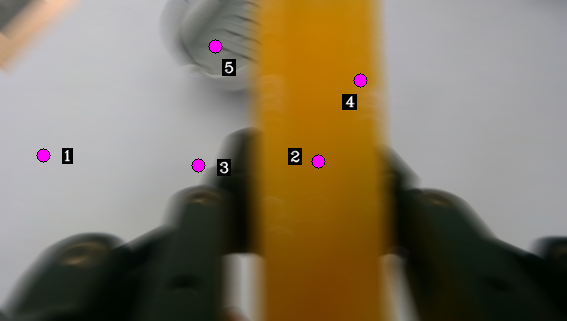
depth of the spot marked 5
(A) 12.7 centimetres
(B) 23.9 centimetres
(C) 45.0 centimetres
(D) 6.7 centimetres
B
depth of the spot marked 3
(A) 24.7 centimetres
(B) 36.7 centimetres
A
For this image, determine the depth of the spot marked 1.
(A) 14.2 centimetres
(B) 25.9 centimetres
B
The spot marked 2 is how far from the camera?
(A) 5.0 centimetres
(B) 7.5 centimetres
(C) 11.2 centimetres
B
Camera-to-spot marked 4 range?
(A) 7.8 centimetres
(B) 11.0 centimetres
A
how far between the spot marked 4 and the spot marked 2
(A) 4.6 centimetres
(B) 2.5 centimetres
B
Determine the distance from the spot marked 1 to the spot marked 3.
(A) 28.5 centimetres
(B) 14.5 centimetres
B
